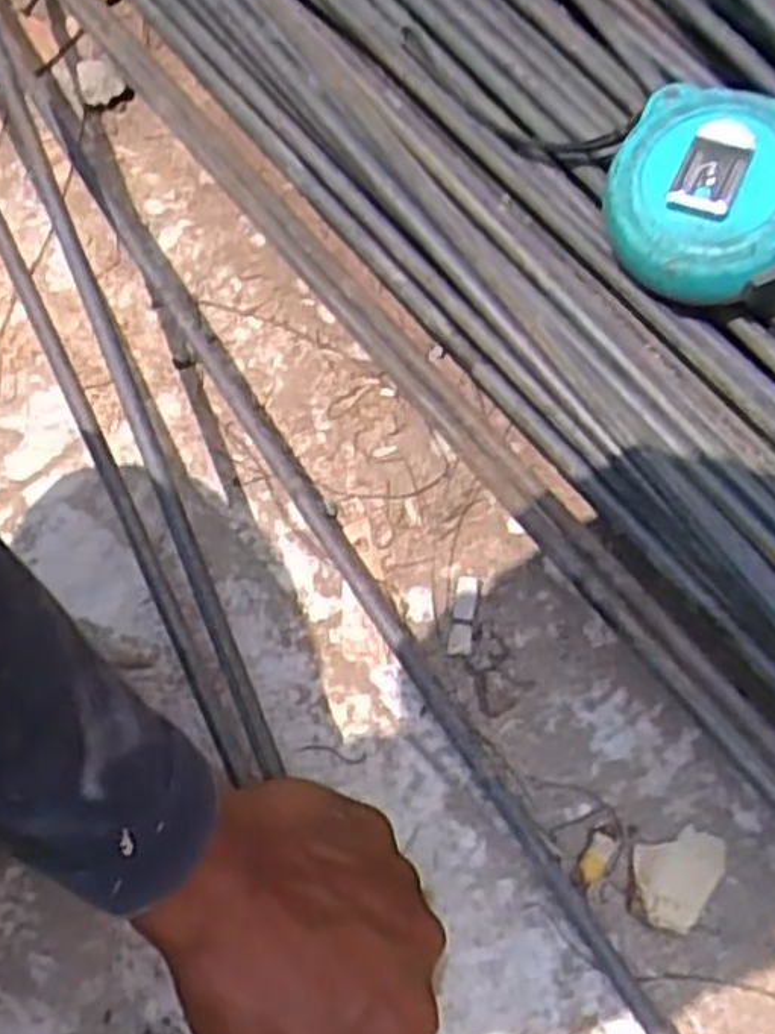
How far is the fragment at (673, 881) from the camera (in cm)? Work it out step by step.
Edges: (684, 828), (683, 936)
True span ≈ 4.2 cm
Span in the image = √((684 - 683)² + (936 - 828)²) = 108 px
Focal length ≈ 1040 px
Depth = focal length × true span / span in the image = 1040 × 4.2 / 108 = 40.4 cm
